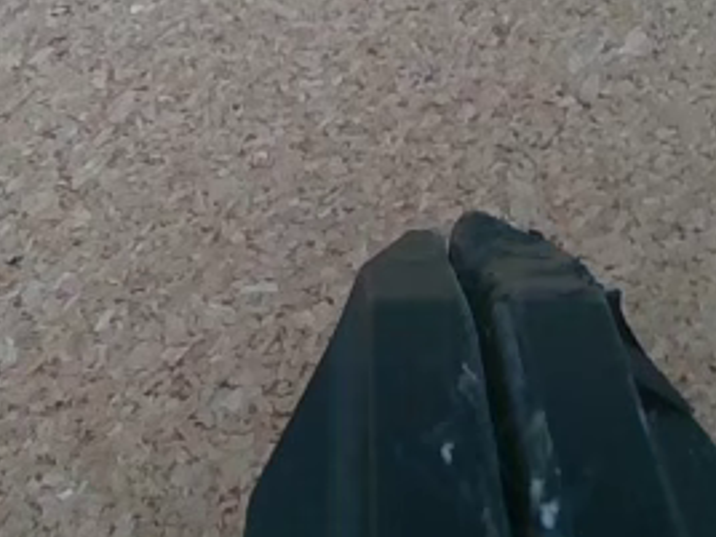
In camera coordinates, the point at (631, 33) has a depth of 13.2 centimetres.
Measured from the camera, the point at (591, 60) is 12.9 centimetres away.
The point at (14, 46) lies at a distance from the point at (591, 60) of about 7.4 centimetres.
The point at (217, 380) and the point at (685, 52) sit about 7.2 centimetres from each other.
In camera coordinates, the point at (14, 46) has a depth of 13.5 centimetres.
